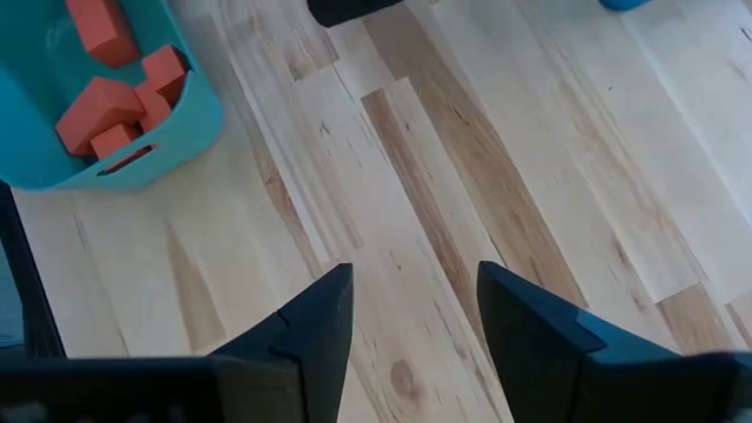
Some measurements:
Which way should you move, and how far in each direction, so you point directly at the red-orange block at (x=166, y=64), in millimetres? Number only. Positive means left and up.
(186, 61)
The red block at (x=106, y=106): how do the jaws need to move on all three axes to get there, in millimetres? Number only. Positive means left and up and forward.
(225, 30, 205)
How far in front of the tool tip does the red-orange block at (x=166, y=64) sit along the gripper's axis, ignoring sideways offset, in millimetres? Number only.
231
